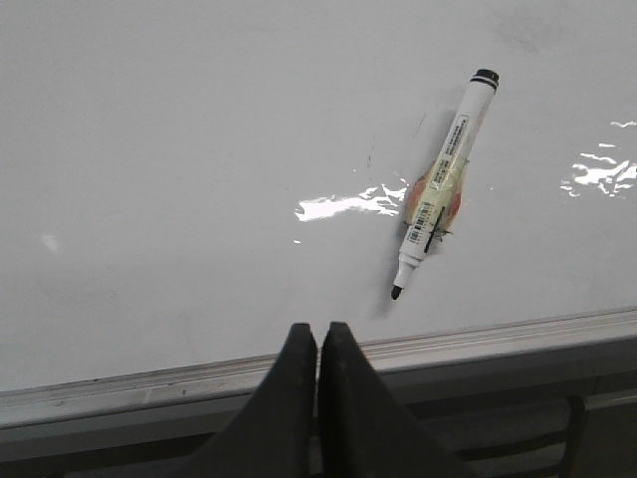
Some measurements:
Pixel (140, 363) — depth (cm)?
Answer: 27.6
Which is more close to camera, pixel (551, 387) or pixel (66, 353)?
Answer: pixel (66, 353)
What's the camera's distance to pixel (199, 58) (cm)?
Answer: 28.6
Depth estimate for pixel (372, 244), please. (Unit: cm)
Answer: 29.2
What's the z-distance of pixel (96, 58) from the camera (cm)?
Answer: 28.1
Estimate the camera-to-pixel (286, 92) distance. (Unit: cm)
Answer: 28.9
